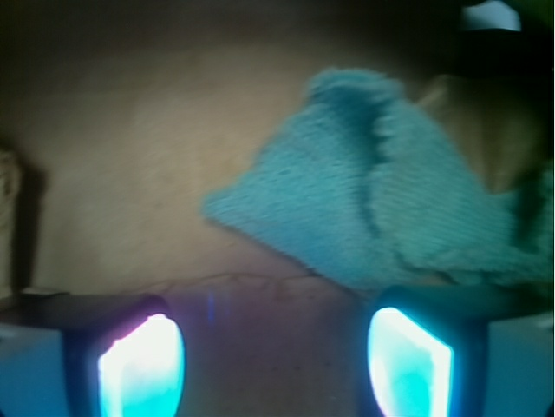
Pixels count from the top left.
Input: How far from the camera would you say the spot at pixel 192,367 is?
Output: approx. 8.6 centimetres
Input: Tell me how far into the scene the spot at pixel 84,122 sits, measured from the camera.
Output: approx. 8.0 centimetres
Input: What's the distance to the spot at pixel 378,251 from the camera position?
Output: approx. 7.9 centimetres
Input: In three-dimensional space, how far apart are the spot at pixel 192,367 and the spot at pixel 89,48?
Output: approx. 9.9 centimetres
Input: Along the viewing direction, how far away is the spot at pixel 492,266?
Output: approx. 7.8 centimetres
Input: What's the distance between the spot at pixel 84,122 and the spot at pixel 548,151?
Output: approx. 14.1 centimetres
